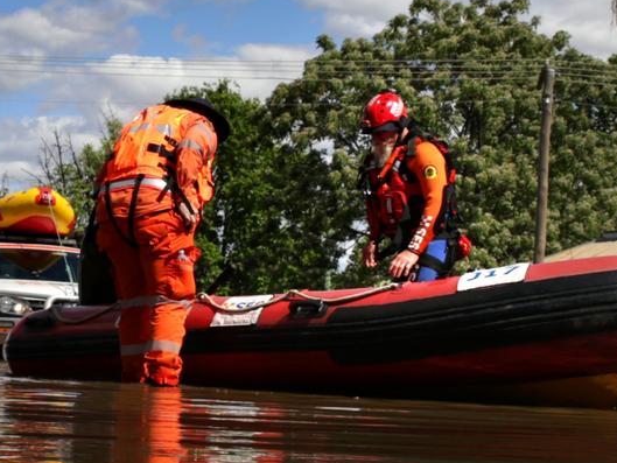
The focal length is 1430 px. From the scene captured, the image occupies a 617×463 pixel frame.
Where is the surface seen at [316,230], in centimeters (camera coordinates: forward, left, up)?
(3788, -22, 3)

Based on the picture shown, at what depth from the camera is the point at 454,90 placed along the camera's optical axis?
38.5m

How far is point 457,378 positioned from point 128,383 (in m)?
1.89

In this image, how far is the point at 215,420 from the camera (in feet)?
14.8

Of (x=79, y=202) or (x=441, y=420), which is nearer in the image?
(x=441, y=420)

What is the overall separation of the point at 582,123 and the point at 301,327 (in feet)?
107

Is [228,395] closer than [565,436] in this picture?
No

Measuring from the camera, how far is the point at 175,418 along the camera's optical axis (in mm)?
4541

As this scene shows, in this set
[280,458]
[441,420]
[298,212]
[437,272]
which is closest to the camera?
[280,458]

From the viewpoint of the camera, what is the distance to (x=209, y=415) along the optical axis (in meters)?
4.75

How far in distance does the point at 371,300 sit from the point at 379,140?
1437 millimetres

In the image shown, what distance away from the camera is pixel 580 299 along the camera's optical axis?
668 cm

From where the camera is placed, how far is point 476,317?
6814 millimetres

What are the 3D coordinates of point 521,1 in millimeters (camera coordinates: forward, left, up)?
(40832, -6121, 6587)

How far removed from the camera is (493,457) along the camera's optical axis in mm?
3418

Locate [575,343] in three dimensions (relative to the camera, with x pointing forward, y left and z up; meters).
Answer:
(6.68, -1.25, -0.52)

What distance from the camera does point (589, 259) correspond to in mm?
6972

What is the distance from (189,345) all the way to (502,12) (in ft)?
112

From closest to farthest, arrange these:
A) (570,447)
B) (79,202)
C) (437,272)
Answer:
(570,447), (437,272), (79,202)

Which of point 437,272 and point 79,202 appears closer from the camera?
point 437,272

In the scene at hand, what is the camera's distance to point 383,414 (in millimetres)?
5258

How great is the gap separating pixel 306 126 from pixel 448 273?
1194 inches

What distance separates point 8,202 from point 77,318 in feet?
26.6
